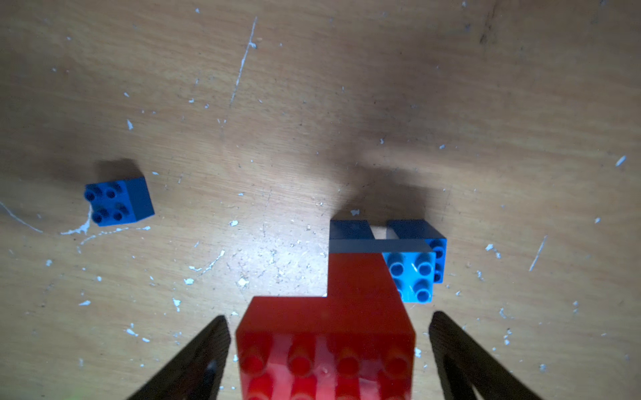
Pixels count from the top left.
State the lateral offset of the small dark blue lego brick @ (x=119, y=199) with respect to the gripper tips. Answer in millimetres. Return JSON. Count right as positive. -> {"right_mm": -156}
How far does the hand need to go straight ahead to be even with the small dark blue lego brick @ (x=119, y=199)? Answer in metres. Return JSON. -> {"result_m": 0.086}
